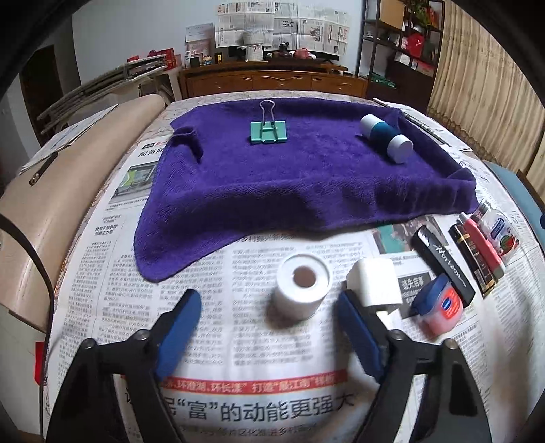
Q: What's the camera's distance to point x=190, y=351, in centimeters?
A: 10 cm
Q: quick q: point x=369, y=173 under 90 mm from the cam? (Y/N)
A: N
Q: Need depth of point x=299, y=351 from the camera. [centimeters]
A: 10 cm
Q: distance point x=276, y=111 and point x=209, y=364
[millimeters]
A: 303 mm
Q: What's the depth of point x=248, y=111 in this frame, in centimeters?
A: 25 cm
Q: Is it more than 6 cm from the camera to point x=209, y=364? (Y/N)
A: Y
